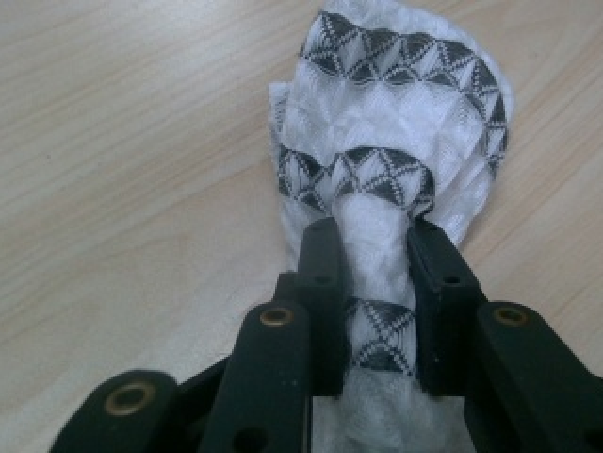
depth of the surface at (66, 229): 12.9 centimetres
depth of the black-and-white patterned cloth near (392, 142): 8.9 centimetres
depth of the surface at (251, 74): 15.3 centimetres
depth of the surface at (251, 387): 5.5 centimetres
depth of the counter near (74, 142): 14.3 centimetres
depth of the surface at (102, 234): 12.8 centimetres
the surface at (530, 319)-to-surface at (342, 31) depth gap: 2.8 centimetres
